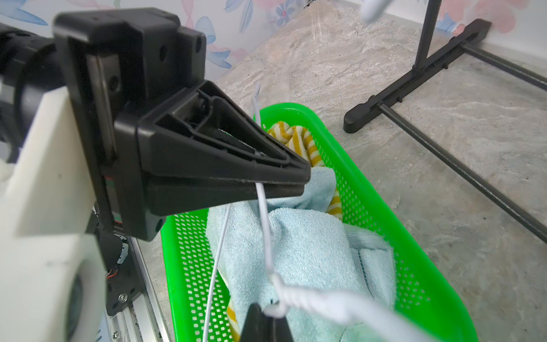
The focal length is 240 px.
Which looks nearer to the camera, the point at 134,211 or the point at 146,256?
the point at 134,211

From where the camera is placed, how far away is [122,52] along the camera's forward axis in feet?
0.306

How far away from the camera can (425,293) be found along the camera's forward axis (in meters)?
0.219

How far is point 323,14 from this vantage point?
64.4 cm

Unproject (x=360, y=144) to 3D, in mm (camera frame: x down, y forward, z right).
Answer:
(-43, 415, 151)

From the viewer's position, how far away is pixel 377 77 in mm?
481

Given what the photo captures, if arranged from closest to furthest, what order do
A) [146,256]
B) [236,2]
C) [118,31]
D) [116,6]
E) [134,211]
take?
[118,31] → [134,211] → [146,256] → [116,6] → [236,2]

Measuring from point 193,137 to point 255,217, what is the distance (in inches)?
6.37

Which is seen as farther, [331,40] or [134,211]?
[331,40]

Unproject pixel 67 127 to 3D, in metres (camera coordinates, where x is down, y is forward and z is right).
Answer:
(-0.014, 0.086, -0.075)

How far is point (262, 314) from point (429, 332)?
22.2 cm

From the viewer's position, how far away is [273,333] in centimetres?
7.3

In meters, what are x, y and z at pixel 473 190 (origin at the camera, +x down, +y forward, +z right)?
(0.027, 0.328, 0.278)

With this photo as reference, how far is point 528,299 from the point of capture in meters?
0.257

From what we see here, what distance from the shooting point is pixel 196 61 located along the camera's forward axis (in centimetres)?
12.5

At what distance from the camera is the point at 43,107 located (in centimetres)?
8.2

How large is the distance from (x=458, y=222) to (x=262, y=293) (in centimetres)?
27.5

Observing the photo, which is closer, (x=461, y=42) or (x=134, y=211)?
(x=134, y=211)

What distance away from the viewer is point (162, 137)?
0.305 ft

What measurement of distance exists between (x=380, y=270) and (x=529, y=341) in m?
0.181

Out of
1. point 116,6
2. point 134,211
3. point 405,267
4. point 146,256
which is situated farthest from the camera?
point 116,6

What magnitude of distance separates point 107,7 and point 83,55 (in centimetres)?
55.5
